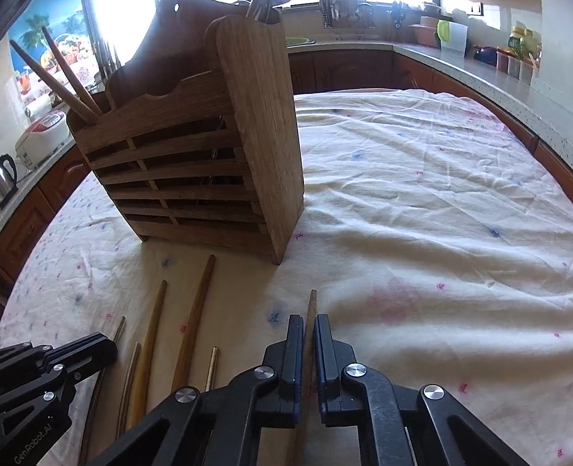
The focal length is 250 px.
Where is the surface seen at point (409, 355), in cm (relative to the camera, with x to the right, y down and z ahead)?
(5.9, 5.8, 10.2)

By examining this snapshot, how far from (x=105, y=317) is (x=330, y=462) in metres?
0.18

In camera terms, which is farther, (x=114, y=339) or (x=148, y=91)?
(x=114, y=339)

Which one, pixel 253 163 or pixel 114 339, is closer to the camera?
pixel 253 163

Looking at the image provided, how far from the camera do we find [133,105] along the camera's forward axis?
0.10 metres

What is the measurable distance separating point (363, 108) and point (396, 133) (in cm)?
8.8

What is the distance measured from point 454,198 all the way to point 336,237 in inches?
4.16

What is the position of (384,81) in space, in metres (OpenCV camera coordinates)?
(0.426, -0.702, 0.949)

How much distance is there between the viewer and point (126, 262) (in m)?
0.19

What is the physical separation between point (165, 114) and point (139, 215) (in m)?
0.11

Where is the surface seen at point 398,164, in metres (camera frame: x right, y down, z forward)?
(0.100, -0.065, 0.211)

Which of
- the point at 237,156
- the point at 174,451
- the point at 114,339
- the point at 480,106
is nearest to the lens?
the point at 174,451

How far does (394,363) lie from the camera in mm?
101

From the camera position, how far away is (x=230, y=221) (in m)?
0.15

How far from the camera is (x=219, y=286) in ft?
0.50

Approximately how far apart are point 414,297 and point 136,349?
0.17 m

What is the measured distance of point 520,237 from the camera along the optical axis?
5.13 inches

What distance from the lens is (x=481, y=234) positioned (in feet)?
0.46

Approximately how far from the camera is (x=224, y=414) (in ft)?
0.17

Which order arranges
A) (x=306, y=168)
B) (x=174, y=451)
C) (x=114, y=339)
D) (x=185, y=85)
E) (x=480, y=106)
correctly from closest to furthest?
(x=174, y=451) → (x=185, y=85) → (x=114, y=339) → (x=306, y=168) → (x=480, y=106)

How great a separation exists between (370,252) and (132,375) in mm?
169

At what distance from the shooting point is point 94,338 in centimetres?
11.9

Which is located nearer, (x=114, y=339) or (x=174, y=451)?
(x=174, y=451)
